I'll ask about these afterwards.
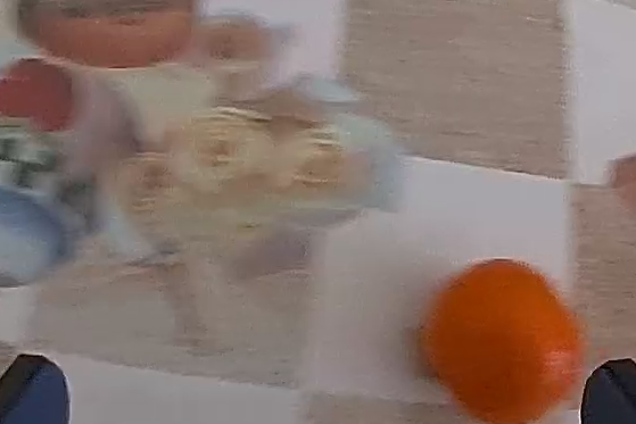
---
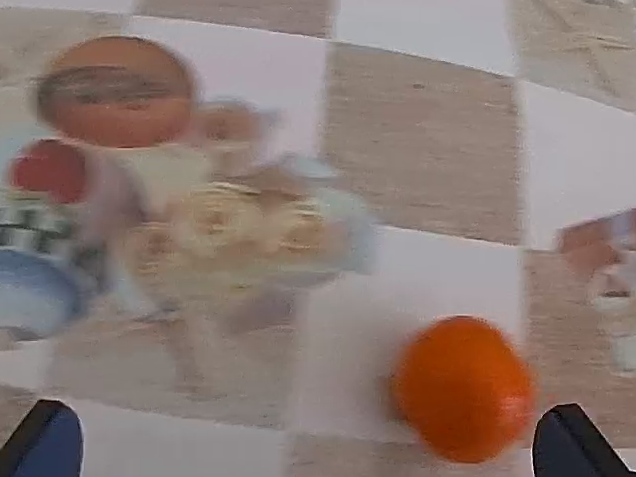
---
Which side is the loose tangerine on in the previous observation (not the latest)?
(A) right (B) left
A
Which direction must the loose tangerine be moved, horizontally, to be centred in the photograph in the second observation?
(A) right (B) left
B
